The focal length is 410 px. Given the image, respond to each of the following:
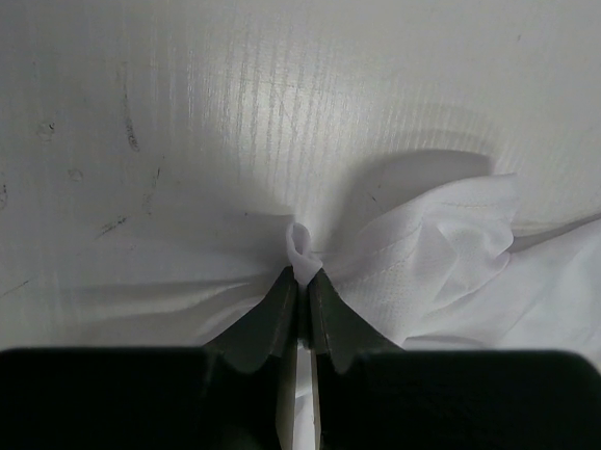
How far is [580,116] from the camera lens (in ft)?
0.527

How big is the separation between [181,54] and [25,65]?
0.116 feet

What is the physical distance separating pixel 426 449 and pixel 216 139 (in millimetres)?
104

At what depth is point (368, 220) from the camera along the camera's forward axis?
5.88 inches

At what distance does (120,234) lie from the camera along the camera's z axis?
121mm

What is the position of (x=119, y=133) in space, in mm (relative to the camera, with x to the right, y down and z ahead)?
(-49, -24, 108)

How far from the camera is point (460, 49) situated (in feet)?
0.424

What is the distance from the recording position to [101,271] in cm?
12.4

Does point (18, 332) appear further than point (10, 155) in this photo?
Yes

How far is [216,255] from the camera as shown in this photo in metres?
0.135

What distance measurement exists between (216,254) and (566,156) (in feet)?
0.490

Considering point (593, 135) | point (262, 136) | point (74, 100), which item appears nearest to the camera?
point (74, 100)

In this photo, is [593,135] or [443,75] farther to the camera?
[593,135]

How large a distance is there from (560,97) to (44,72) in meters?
0.170

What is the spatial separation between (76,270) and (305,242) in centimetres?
7.2

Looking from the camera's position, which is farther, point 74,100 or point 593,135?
point 593,135

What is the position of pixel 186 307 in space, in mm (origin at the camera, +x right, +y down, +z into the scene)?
(-40, 28, 141)

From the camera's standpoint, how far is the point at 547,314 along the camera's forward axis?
0.222 metres

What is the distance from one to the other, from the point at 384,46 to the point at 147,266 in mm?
100

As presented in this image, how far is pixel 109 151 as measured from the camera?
109 millimetres

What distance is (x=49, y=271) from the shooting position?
0.390 ft

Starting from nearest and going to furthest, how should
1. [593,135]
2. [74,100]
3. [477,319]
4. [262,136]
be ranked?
[74,100]
[262,136]
[593,135]
[477,319]

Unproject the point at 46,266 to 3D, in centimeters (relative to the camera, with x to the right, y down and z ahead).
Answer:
(-7.5, 1.2, 11.8)
